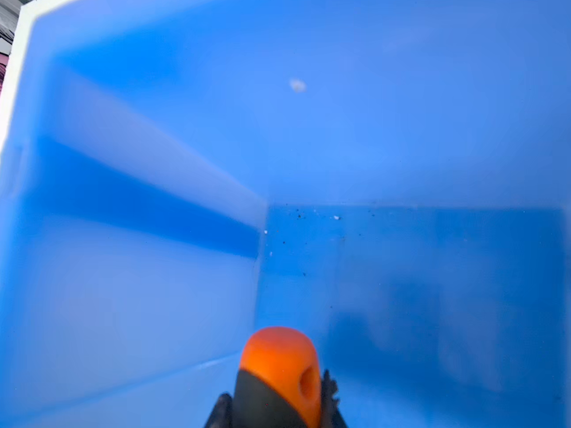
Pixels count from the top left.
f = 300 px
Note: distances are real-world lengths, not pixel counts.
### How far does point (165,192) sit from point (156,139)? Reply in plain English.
The straight-line distance between point (156,139) and point (165,192) is 1.7 cm.

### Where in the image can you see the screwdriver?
(279,385)

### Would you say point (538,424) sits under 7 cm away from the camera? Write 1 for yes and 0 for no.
0

